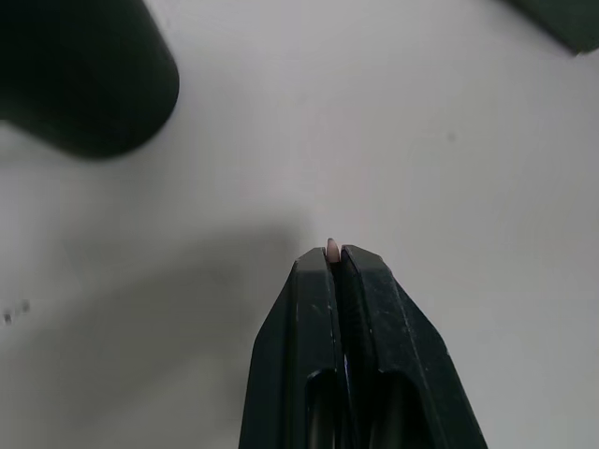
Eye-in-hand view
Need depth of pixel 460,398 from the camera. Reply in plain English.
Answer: 5.6 cm, roughly.
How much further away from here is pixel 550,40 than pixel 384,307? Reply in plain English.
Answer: Just about 8.3 cm.
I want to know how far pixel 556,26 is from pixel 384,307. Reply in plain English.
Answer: It comes to 15.0 cm.
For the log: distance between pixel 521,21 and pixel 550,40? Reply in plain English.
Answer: That's roughly 1.4 cm.
